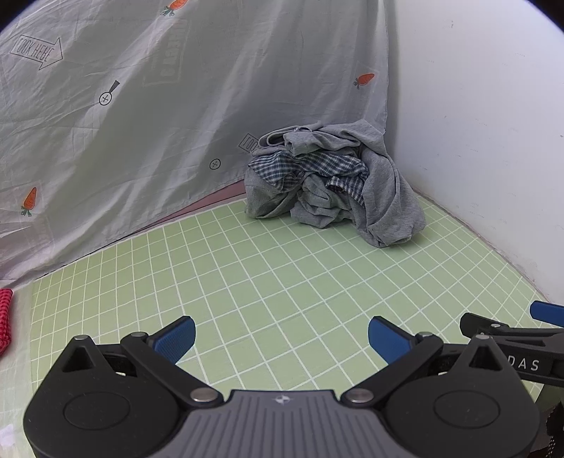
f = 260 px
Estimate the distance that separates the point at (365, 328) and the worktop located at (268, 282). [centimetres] about 15.7 cm
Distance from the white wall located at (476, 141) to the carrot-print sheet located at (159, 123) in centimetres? about 63.8 cm
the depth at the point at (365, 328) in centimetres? about 32.4 cm
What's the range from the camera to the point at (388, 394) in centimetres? about 6.1 cm
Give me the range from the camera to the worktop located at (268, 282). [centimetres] about 39.5 cm
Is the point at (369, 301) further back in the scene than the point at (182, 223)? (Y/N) N
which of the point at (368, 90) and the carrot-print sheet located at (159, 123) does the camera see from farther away the point at (368, 90)
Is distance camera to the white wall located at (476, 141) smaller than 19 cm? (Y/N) N
